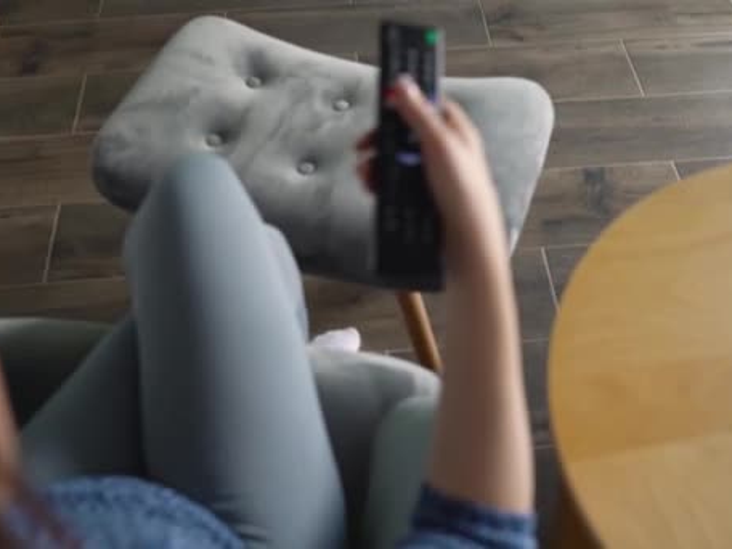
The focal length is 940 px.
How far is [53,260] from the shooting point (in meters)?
1.56

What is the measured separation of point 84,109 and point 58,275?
15.6 inches

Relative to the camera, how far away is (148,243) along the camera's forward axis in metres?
0.82

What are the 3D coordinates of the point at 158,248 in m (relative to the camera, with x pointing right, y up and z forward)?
(-0.18, 0.02, 0.80)

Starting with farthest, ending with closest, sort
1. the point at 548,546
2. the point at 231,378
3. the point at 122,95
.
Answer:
1. the point at 122,95
2. the point at 548,546
3. the point at 231,378

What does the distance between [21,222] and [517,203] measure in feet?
3.12

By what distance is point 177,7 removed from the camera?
6.51ft

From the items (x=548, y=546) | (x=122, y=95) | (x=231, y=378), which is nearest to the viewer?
(x=231, y=378)

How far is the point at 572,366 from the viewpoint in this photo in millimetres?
831

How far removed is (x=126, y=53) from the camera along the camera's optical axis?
1884 millimetres

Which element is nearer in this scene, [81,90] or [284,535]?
[284,535]

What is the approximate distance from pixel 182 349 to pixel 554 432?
0.32 m

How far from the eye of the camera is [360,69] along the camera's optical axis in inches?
47.2

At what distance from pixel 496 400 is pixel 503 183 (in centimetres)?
47

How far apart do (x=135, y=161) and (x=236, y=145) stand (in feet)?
0.39

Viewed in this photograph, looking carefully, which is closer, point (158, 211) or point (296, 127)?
point (158, 211)

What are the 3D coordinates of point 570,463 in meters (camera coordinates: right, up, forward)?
(0.17, -0.15, 0.76)

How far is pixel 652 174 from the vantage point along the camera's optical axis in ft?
5.30

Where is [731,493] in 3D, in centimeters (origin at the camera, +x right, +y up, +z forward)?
(29, -17, 74)

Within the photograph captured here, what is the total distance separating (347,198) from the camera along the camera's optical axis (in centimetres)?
104

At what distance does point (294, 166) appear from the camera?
1098 millimetres

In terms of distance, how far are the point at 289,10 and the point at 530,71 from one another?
0.52 metres

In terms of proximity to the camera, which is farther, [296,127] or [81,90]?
[81,90]
